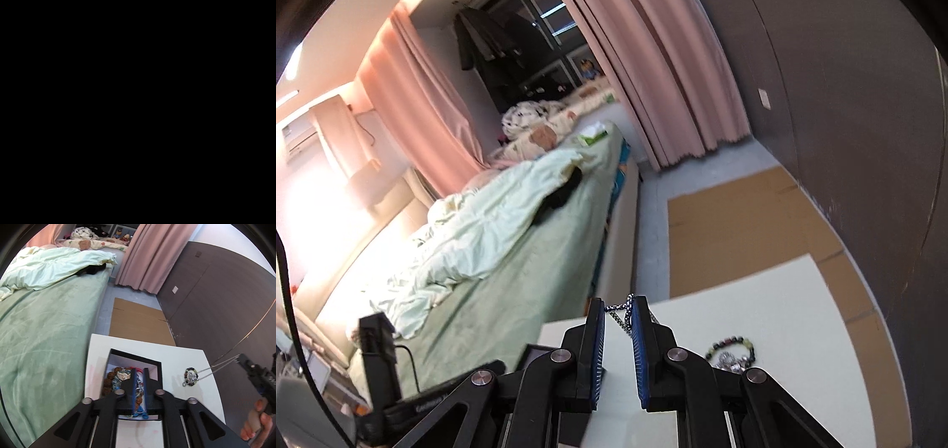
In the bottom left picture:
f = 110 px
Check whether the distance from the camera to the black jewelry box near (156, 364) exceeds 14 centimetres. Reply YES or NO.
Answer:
YES.
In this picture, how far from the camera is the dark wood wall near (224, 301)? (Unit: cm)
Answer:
58.1 centimetres.
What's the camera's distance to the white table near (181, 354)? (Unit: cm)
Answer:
34.3 centimetres.
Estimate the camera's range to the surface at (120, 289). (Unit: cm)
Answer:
140.0 centimetres.
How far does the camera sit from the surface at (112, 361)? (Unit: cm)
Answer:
21.4 centimetres.
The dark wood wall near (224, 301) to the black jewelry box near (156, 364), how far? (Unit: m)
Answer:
0.825 metres.
